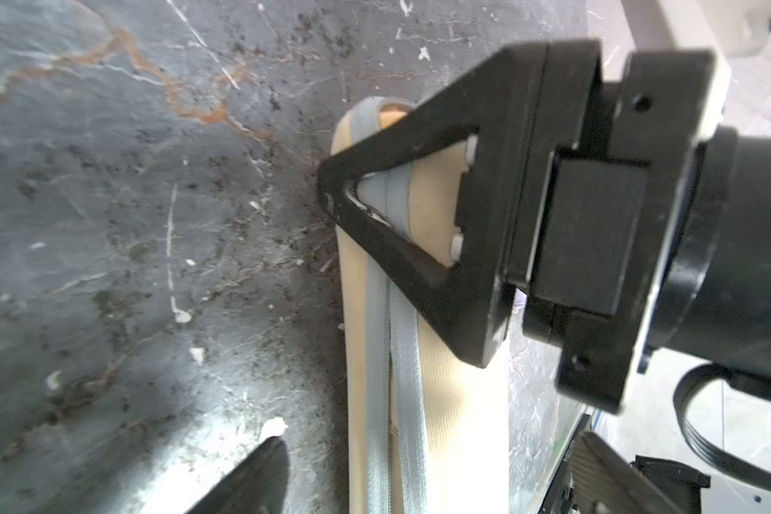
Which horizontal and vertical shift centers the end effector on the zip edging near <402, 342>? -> left: 0.9 centimetres, then up: 1.4 centimetres
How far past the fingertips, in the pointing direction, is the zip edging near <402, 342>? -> 2.9 centimetres
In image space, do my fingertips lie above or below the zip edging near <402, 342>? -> below
